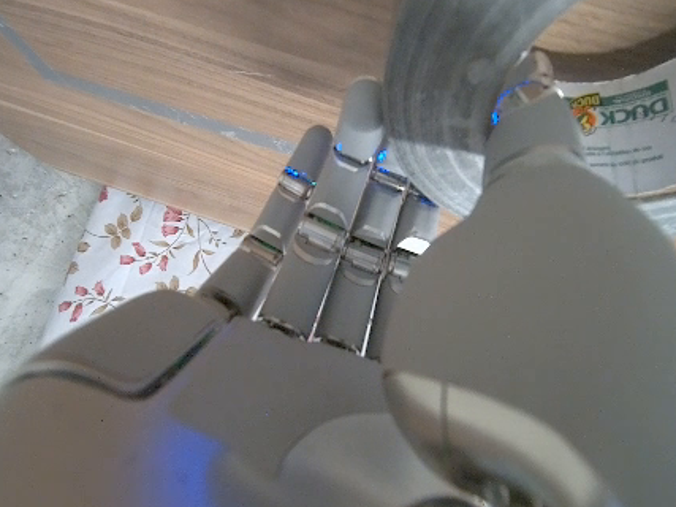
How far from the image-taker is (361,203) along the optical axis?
12.9 centimetres

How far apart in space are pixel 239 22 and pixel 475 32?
0.146m

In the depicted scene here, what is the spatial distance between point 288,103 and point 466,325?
202mm

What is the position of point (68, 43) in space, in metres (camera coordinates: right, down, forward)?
(-0.182, -0.131, 0.239)

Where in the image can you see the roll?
(583, 108)

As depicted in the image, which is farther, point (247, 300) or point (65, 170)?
point (65, 170)

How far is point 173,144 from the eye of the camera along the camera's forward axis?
1.072 feet

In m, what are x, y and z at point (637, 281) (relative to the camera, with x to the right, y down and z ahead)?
(0.042, 0.004, 0.049)

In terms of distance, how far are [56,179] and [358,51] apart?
58.3cm

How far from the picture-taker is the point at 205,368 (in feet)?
0.202

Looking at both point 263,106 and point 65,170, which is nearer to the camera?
point 263,106

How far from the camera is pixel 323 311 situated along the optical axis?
0.369 feet

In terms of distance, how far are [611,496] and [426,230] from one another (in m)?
0.097

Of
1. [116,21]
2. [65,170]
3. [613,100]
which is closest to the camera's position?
[613,100]

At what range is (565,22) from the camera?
13.0 cm

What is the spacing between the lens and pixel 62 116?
348 mm

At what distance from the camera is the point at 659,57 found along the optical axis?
12.7 cm

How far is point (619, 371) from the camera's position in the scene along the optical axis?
0.044 meters
